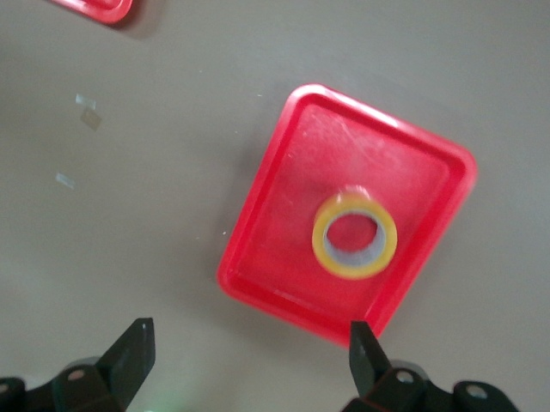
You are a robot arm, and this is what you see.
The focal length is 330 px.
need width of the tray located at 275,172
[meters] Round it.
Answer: 0.26 meters
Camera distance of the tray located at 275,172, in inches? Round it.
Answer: 19 inches
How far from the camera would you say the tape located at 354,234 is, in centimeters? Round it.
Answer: 49 centimeters
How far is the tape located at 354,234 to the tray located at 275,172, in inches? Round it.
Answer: 6 inches
